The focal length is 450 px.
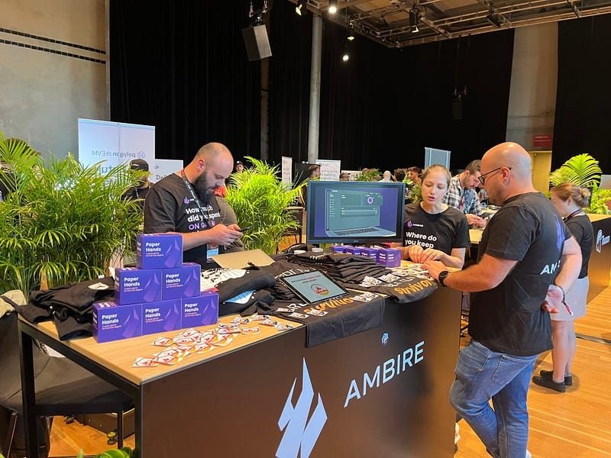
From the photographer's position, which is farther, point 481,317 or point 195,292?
point 481,317

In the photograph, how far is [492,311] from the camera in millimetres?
1748

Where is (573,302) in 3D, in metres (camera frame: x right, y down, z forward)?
(1.92, 0.53, 3.25)

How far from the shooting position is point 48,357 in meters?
1.75

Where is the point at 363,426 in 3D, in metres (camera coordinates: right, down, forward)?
(0.21, 0.72, 1.64)

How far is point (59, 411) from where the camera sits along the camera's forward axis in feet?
4.57

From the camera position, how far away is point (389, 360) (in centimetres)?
173

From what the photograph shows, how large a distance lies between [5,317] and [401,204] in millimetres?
1754

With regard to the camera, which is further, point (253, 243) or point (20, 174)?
point (253, 243)

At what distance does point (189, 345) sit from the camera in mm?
1136

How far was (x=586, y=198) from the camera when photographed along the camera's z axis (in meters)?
3.00

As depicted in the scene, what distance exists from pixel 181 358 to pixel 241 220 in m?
2.39

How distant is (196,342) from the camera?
45.5 inches

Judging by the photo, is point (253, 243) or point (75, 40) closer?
point (253, 243)

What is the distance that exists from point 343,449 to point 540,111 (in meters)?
12.9

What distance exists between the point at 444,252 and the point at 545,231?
0.98m

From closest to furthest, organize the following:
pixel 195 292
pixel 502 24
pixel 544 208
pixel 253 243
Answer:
pixel 195 292, pixel 544 208, pixel 253 243, pixel 502 24

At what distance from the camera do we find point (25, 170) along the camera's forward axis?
7.05ft

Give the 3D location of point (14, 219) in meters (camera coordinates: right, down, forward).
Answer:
(-1.37, -0.04, 2.13)

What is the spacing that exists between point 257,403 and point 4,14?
7286 millimetres

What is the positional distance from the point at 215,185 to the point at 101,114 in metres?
6.19

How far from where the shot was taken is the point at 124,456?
1.08 m

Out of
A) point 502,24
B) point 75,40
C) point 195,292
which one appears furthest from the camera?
point 502,24
